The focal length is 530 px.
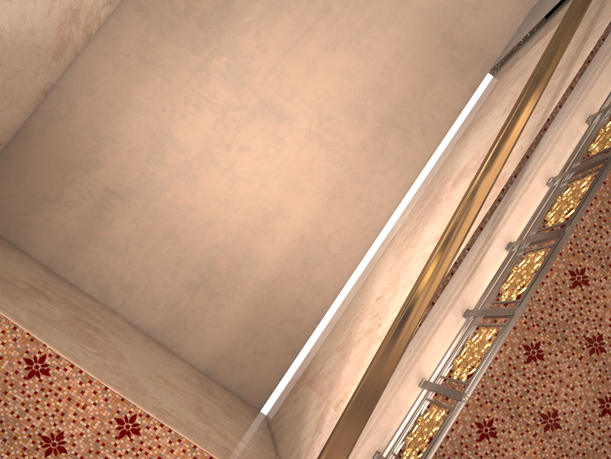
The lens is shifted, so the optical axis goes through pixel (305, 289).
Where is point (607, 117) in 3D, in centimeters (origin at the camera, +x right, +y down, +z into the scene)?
(159, -91, 277)

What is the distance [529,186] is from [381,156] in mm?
3442

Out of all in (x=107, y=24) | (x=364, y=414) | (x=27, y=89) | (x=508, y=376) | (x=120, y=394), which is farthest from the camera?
(x=107, y=24)

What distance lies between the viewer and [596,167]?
128 inches

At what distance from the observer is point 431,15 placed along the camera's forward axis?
6.38 metres

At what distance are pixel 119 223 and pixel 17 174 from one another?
1.19 meters

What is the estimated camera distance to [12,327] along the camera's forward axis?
109 inches

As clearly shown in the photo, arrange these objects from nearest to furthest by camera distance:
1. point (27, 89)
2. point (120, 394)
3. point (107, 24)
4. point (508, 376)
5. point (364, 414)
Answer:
point (364, 414), point (120, 394), point (508, 376), point (27, 89), point (107, 24)

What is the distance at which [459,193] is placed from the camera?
4.11 metres

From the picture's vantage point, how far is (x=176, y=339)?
18.9 ft

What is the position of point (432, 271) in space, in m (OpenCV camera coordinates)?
(0.65, -0.10, 2.67)

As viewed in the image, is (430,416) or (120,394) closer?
(430,416)

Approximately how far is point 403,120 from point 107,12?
3.54 metres

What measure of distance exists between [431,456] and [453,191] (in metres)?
2.73

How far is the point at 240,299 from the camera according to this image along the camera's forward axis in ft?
19.3

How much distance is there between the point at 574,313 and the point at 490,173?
101cm

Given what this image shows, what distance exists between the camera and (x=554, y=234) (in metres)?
2.43

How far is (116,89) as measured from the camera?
5849mm

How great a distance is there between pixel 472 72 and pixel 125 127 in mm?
4158

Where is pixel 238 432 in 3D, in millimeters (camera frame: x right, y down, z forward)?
(-498, 1065, 3937)

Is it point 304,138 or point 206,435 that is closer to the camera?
point 206,435

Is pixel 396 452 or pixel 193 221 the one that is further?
pixel 193 221

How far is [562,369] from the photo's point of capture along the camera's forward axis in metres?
3.14
